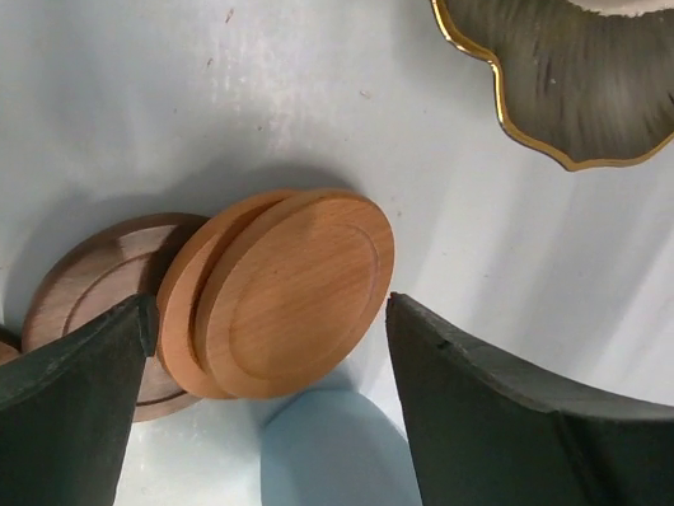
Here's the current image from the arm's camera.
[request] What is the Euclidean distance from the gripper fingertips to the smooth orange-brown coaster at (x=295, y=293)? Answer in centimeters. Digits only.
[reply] 3.8
